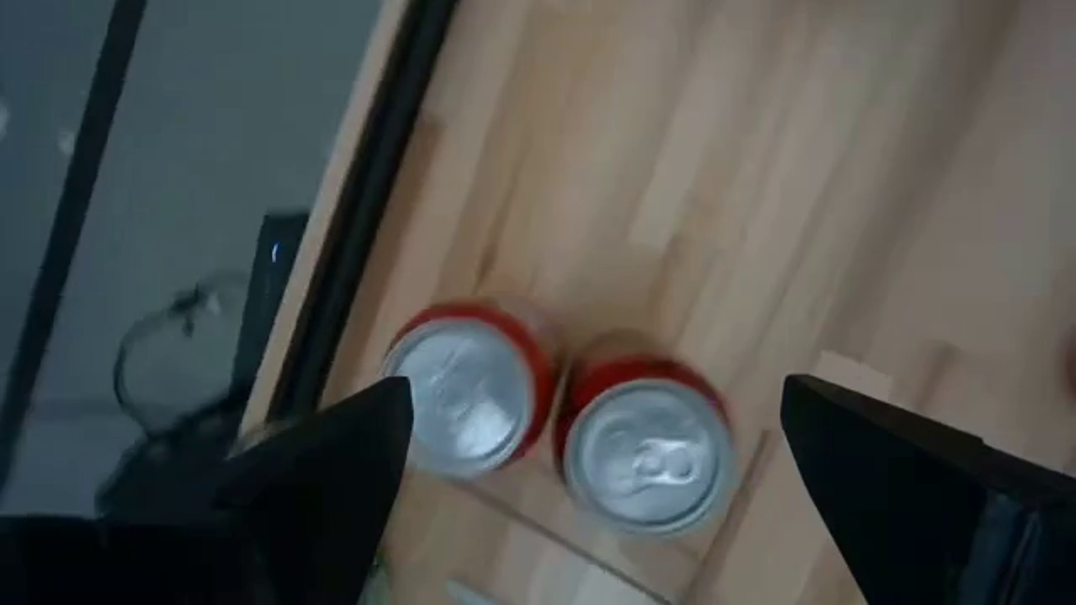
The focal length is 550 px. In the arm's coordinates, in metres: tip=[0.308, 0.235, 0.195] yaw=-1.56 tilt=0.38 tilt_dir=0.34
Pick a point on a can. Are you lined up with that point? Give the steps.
Can: at (644, 454)
Where the gripper would land: (602, 363)
Offset right in the picture ≈ 0.014 m
Offset up in the picture ≈ -0.029 m
Picture right, in the arm's axes = (cos(yaw), sin(yaw)) = (cos(-1.56), sin(-1.56)) = (0.011, -1.000)
Picture up, in the arm's axes = (-sin(yaw), cos(yaw)) = (1.000, 0.011)
Move = offset right * picture right + offset up * picture up = 0.014 * (0.011, -1.000) + (-0.029) * (1.000, 0.011) = (-0.029, -0.014) m
Target = tip + move = (0.308, 0.235) + (-0.029, -0.014) = (0.279, 0.221) m
Length of the move = sqrt((-0.029)^2 + (-0.014)^2) = 0.032 m
Lined up (within 0.02 m)? 0.032 >= 0.02, so no
